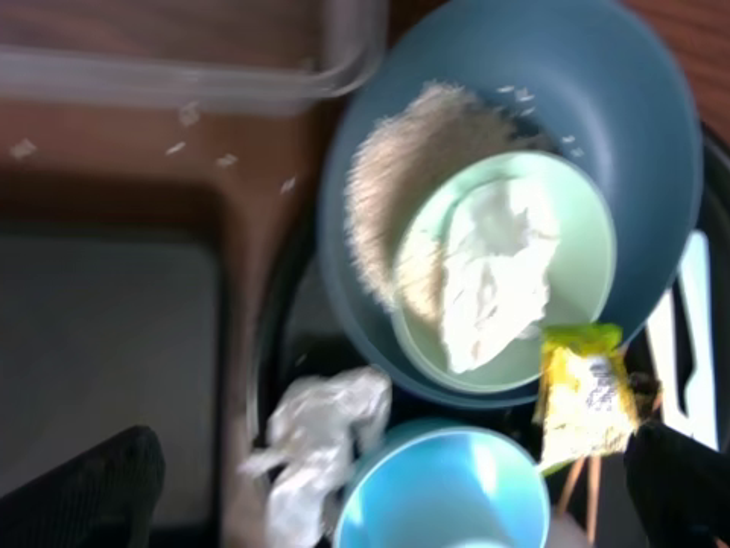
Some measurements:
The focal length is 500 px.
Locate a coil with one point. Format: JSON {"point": null}
How far off is the point at (x=166, y=232) from whoever took this picture? [mm] A rough figure will do. Format: JSON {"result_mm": 255}
What's the z-distance of the point at (x=599, y=431) from the camera? [mm] A rough figure will do. Format: JSON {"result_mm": 231}
